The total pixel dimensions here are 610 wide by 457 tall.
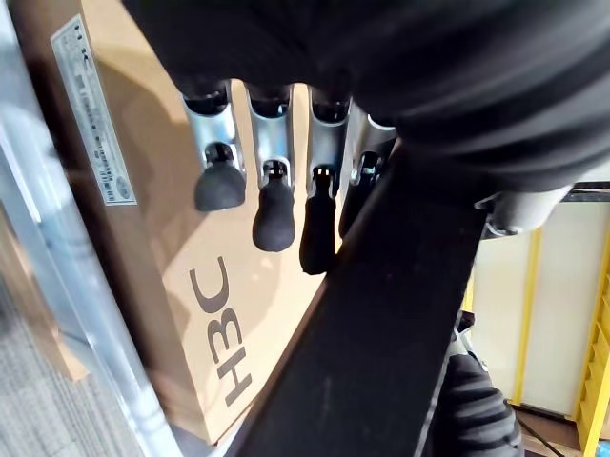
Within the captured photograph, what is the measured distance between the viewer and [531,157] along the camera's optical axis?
0.067 m

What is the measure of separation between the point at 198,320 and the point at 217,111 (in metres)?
0.220

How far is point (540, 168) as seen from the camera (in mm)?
70

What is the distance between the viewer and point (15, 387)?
0.590 m

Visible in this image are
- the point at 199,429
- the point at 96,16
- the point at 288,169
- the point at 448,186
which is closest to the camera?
the point at 448,186

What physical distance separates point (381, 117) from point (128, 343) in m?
0.300

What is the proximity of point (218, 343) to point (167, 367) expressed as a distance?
0.160 feet

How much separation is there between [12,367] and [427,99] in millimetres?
849

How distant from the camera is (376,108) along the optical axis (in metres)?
0.071

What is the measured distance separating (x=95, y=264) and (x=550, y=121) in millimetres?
306

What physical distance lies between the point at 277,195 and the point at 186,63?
54mm

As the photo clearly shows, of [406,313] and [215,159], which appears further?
[215,159]

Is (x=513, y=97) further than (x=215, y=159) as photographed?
No

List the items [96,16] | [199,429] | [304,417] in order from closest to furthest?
[304,417] < [96,16] < [199,429]

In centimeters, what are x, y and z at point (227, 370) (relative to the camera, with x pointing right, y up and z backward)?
(-8.4, -12.6, -30.2)

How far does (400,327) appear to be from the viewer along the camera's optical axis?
0.091m

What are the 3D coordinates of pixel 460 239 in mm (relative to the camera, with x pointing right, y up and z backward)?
(50, 2, -99)

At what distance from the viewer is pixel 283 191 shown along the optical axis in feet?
0.401

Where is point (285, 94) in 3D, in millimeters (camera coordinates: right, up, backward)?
(-9, 53, -104)

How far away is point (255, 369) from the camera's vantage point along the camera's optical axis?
1.093ft

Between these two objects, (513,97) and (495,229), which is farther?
(495,229)

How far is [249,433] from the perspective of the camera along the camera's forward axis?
88 millimetres

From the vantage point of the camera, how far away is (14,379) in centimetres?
58.9
